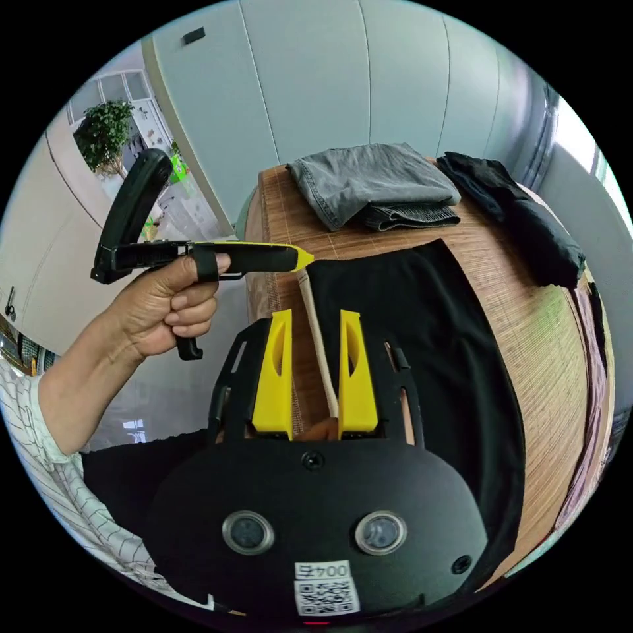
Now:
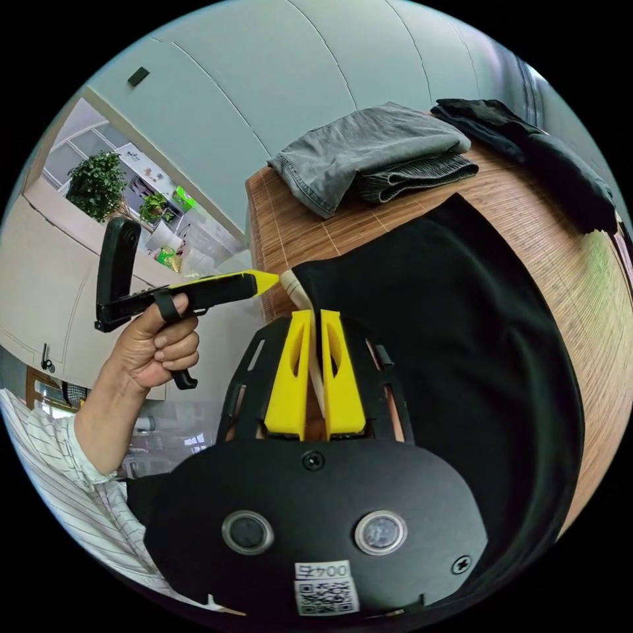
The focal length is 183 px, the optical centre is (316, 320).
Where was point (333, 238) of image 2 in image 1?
[336, 248]
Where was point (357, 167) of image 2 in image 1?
[369, 198]
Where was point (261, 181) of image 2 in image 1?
[275, 179]
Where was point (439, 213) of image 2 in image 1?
[424, 250]
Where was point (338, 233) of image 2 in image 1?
[340, 245]
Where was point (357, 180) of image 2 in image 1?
[365, 208]
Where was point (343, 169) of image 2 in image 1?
[358, 197]
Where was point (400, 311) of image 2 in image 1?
[383, 314]
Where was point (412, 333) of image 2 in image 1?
[390, 331]
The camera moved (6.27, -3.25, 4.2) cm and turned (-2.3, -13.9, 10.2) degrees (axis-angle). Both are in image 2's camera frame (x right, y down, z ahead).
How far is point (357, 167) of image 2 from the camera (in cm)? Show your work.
Match in image 1: (369, 198)
Lens distortion: too large to triangulate
Depth by eye: about 21.4 cm
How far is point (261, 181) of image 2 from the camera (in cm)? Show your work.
Match in image 1: (275, 179)
Lens distortion: too large to triangulate
Depth by eye: about 40.9 cm
